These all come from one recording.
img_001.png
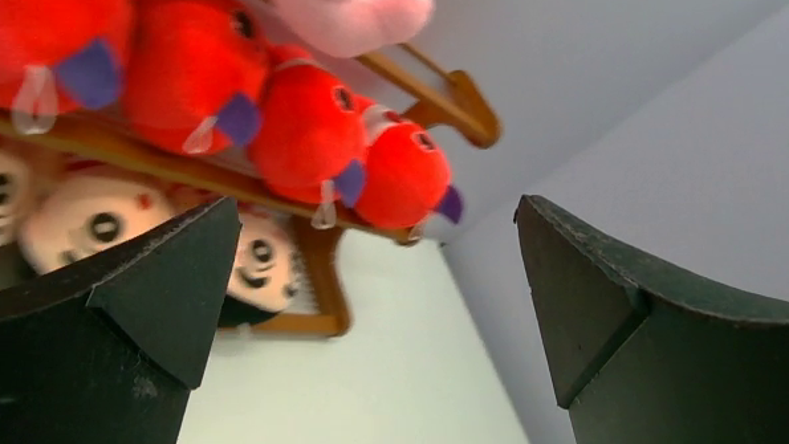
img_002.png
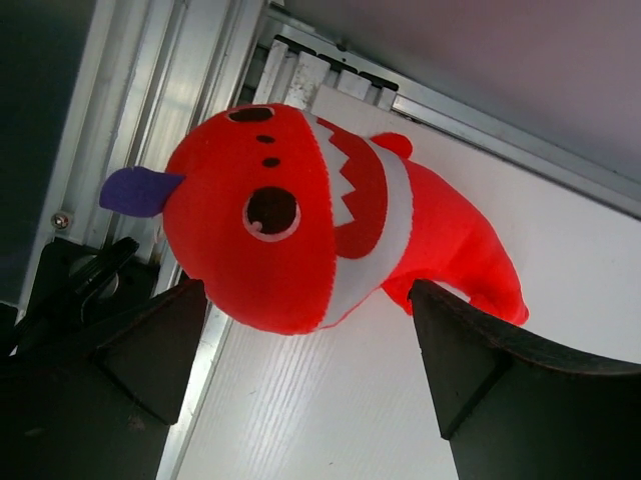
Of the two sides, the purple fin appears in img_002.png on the left.
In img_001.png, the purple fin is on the left.
